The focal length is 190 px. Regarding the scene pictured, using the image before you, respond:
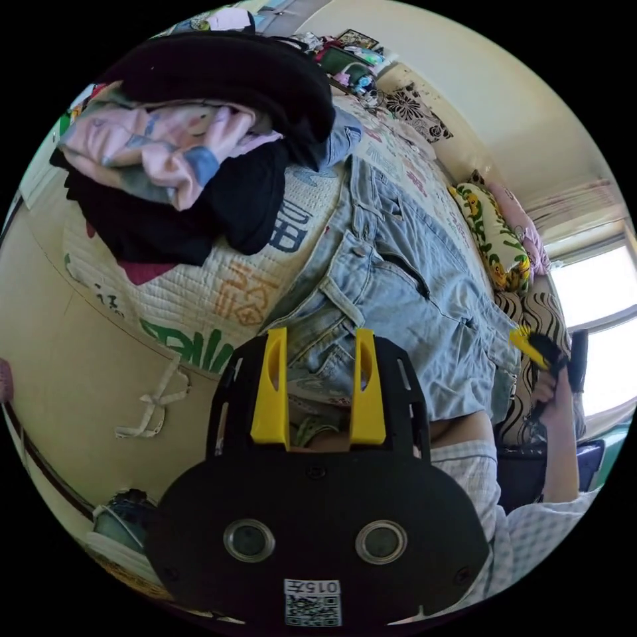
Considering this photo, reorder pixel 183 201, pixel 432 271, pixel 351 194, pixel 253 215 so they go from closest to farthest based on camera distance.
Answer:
pixel 183 201 < pixel 253 215 < pixel 351 194 < pixel 432 271

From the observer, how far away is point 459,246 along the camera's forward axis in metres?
0.573

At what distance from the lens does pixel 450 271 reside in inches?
15.40

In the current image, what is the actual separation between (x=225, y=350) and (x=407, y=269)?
0.946 ft

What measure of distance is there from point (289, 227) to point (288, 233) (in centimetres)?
1.0

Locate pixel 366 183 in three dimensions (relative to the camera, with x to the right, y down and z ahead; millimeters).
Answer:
(84, -263, 281)

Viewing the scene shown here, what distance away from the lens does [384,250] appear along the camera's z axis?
0.859ft

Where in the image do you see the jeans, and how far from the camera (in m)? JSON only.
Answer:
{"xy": [405, 299], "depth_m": 0.243}

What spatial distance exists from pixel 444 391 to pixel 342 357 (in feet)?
0.815

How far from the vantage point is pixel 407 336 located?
251 millimetres

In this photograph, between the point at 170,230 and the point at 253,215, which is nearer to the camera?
the point at 170,230

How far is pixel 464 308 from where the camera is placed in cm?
35.5

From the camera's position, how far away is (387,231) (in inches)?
11.10

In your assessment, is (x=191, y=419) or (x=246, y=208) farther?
(x=191, y=419)

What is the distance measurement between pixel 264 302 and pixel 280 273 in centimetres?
3.4

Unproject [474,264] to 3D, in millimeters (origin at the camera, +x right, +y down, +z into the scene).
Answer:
(767, -304, 711)

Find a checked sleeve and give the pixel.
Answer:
(524, 524)

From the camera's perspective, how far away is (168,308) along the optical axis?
0.162 meters

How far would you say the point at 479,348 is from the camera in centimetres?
44.2
